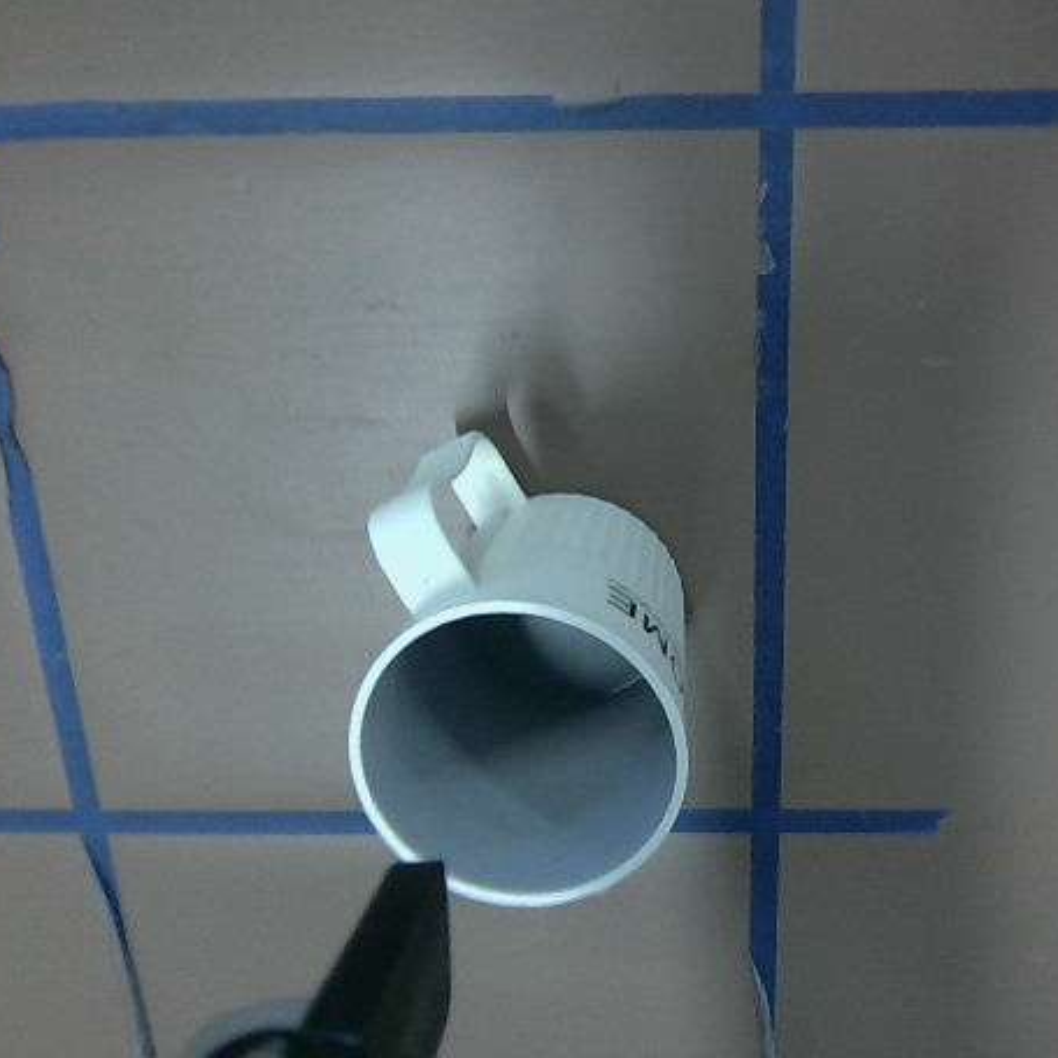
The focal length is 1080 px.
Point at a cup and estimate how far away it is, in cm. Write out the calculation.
Pixel: (505, 777)
Endpoints: (504, 902), (543, 497)
Size in the image = √((543 - 504)² + (902 - 497)²) = 407 px
Real size ≈ 11.5 cm
Depth = focal length × real size / size in the image = 1080 × 11.5 / 407 = 30.5 cm
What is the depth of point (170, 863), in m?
0.38
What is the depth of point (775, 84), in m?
0.29
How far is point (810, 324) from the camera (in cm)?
31.4
